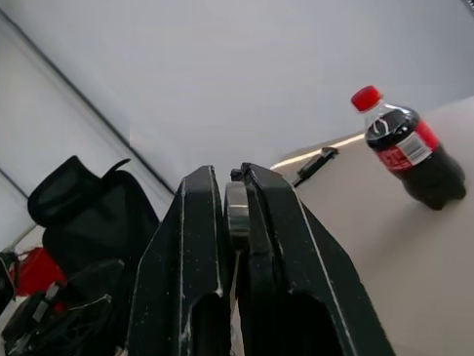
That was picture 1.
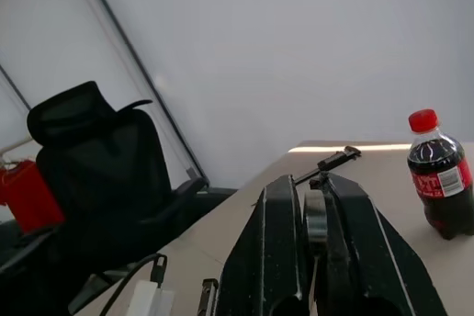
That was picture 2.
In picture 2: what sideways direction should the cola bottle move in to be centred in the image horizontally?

left

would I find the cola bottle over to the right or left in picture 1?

right

